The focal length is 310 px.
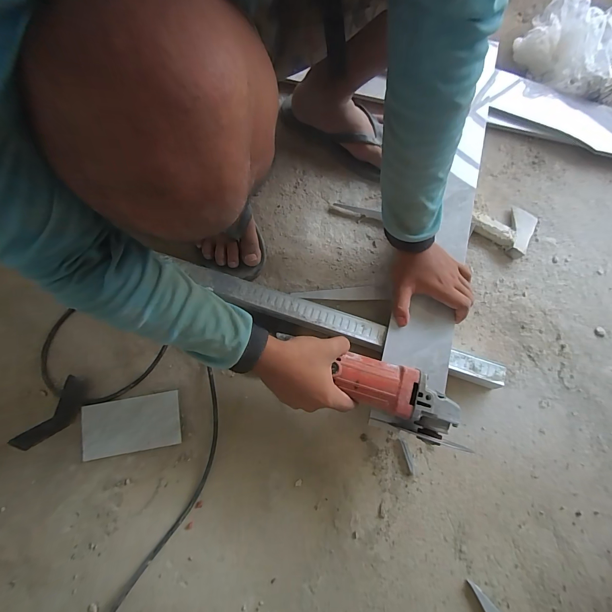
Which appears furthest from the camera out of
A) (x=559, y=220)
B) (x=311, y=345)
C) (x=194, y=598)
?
(x=559, y=220)

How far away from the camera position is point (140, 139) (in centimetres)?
14.9

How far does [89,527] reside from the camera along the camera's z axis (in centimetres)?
42.8

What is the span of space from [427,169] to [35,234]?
38.5cm

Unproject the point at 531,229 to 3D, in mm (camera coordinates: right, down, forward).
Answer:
(413, -140, 562)

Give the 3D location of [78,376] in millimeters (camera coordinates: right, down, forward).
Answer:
(-341, 106, 459)

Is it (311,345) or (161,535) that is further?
(161,535)

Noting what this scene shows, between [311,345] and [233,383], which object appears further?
[233,383]

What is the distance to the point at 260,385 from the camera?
495 millimetres

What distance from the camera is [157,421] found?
46.2 cm

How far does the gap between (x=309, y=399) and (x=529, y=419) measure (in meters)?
0.379

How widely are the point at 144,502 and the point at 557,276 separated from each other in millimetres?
767

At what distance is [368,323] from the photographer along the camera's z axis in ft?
1.578

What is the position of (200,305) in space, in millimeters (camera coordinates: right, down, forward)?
(-112, 0, 323)

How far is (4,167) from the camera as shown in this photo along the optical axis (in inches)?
6.94

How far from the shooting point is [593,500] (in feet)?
1.501

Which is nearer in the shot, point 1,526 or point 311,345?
point 311,345

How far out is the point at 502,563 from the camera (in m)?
0.438

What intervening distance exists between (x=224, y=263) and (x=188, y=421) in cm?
25.5

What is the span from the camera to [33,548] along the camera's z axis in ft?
1.367

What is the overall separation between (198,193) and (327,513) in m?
0.469

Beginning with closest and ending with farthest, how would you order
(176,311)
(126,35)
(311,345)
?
(126,35)
(176,311)
(311,345)

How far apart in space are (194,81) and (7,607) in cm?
66.0
